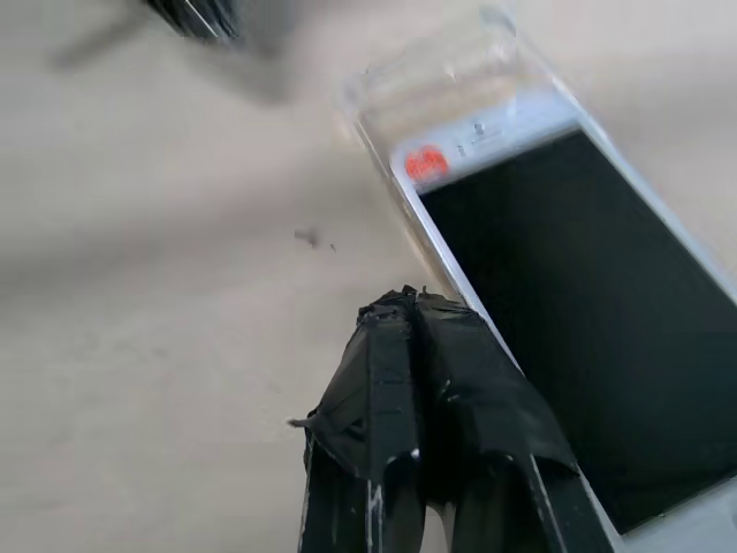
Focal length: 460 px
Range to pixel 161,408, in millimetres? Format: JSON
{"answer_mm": 113}

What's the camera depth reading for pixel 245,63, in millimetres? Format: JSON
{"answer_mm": 158}

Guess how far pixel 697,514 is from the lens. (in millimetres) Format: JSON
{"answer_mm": 90}

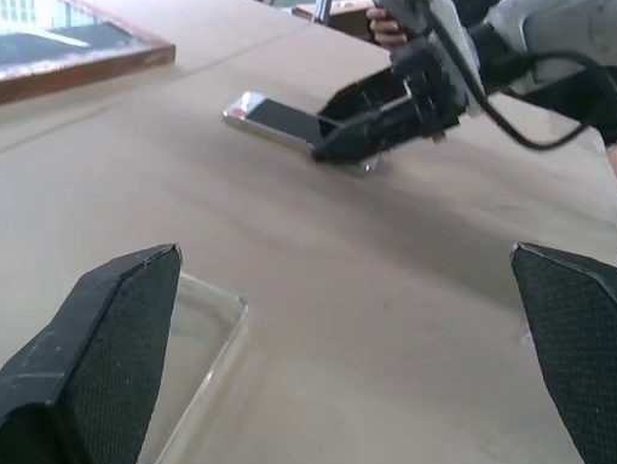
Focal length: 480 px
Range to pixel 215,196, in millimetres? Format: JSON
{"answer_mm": 263}

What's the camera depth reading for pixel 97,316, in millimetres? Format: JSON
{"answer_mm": 65}

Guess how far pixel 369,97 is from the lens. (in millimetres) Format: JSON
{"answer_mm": 352}

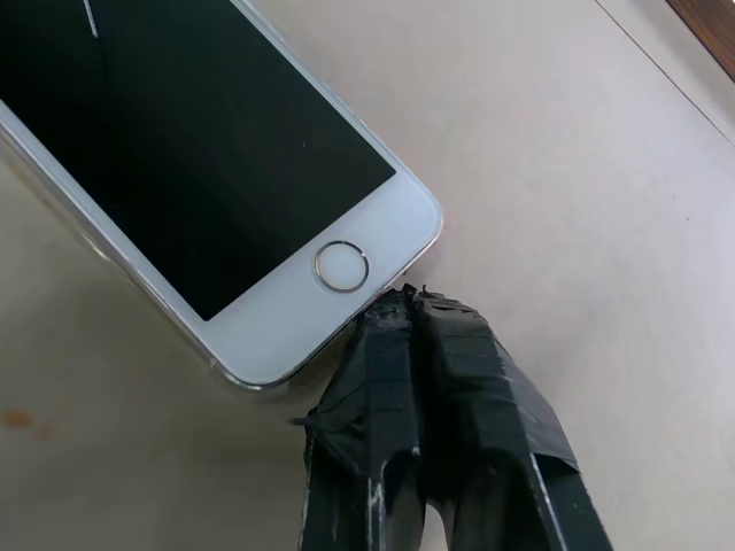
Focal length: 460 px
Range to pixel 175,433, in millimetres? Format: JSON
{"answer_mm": 79}

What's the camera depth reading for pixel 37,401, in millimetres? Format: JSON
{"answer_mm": 75}

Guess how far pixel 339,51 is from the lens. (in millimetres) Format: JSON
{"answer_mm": 123}

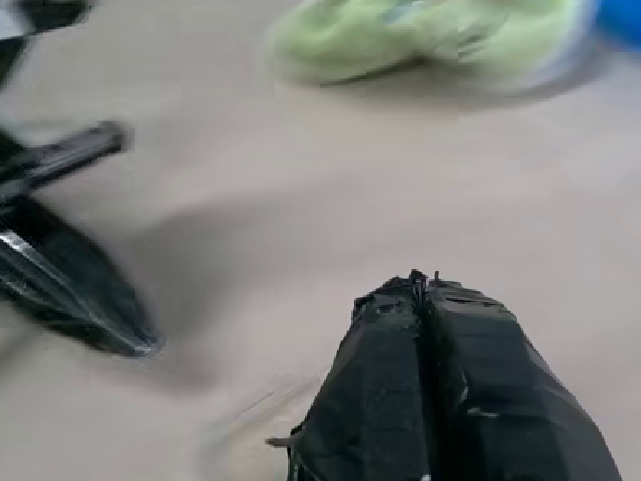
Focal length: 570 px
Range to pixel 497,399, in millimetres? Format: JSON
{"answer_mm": 61}

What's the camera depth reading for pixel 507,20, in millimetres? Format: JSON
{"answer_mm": 309}

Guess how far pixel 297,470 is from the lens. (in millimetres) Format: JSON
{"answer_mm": 60}

